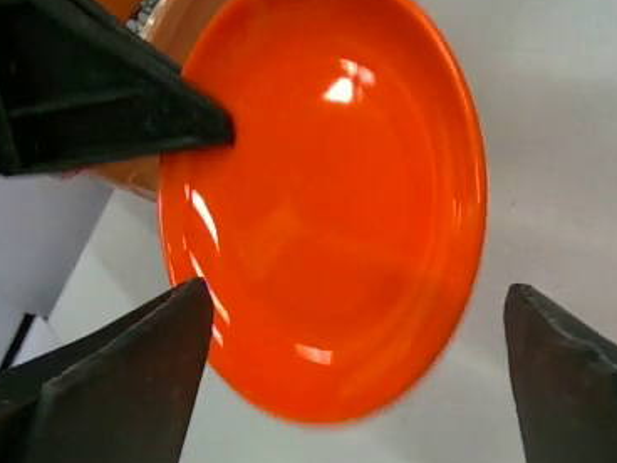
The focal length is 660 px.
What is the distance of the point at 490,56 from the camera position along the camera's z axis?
0.422 meters

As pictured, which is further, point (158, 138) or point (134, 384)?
point (158, 138)

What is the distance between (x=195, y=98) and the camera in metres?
0.254

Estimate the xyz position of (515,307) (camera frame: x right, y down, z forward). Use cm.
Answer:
(4.6, 1.7, 14.1)

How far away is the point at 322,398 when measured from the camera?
21.7cm

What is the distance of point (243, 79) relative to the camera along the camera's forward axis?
9.91 inches

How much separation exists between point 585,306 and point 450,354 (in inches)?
3.29

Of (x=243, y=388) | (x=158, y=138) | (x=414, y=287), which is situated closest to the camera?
(x=414, y=287)

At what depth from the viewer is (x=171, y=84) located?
253 mm

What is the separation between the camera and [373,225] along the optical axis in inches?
8.44

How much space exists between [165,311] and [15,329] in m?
0.806

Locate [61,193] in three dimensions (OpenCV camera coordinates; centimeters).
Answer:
(-29.9, -4.6, 83.5)

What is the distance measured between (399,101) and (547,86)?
209 mm

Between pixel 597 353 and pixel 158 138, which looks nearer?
pixel 597 353

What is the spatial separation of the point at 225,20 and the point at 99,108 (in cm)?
5.9

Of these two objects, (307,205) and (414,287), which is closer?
(414,287)

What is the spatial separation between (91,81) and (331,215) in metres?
0.106

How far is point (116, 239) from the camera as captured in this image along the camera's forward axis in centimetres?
76.2

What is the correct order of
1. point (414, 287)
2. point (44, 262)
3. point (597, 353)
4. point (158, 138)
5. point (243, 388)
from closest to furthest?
point (597, 353), point (414, 287), point (243, 388), point (158, 138), point (44, 262)

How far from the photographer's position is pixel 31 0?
24.0 cm

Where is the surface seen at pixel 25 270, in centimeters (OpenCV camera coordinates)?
(-34.1, 4.8, 83.8)

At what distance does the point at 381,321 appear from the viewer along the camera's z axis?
20.9 cm
